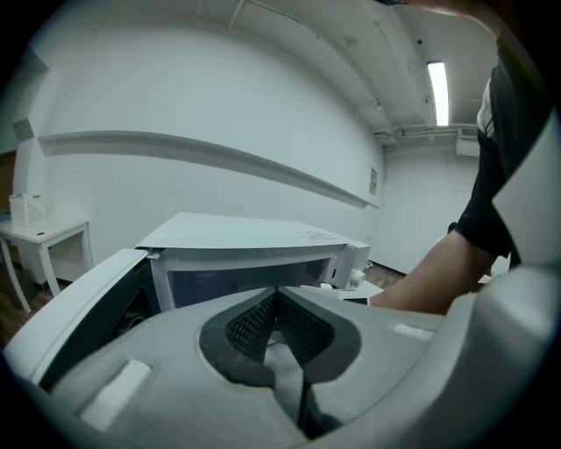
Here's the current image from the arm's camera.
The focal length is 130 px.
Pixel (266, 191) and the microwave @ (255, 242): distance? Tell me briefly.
My estimate is 125.0 centimetres.
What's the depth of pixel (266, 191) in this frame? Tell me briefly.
Approximately 138.5 centimetres.
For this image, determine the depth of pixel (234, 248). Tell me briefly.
15.9 centimetres.
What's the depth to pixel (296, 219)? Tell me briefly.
Roughly 168.8 centimetres.
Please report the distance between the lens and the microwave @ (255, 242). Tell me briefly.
Approximately 19.5 centimetres.
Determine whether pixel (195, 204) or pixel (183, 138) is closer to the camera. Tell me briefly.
Pixel (183, 138) is in front.
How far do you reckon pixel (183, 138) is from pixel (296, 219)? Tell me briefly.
145.2 centimetres or so.
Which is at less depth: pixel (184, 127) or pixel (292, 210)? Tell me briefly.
Closer: pixel (184, 127)
